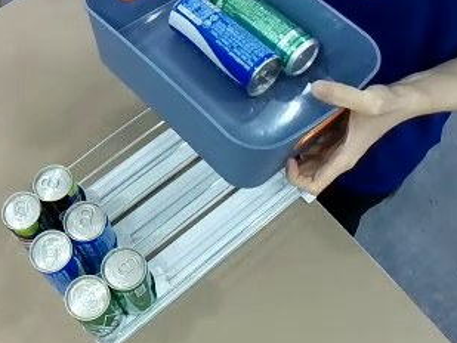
1. From the camera's view, to reach the blue can at pixel (216,34), which way must the green can at pixel (298,49) travel horizontally?
Left
2. Looking at the gripper camera image, is the blue can at pixel (216,34) narrower than 9 cm? Return a boolean.
True
